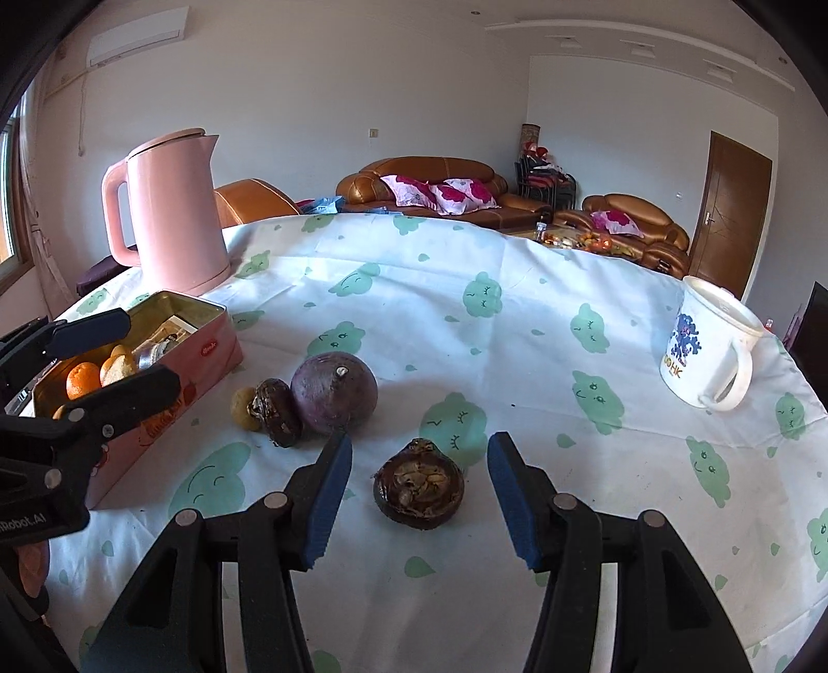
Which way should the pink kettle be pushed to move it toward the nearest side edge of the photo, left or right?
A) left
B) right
A)
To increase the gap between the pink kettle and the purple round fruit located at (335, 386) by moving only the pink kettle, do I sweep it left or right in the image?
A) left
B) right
A)
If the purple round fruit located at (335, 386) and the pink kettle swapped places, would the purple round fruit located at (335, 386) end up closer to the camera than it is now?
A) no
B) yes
A)
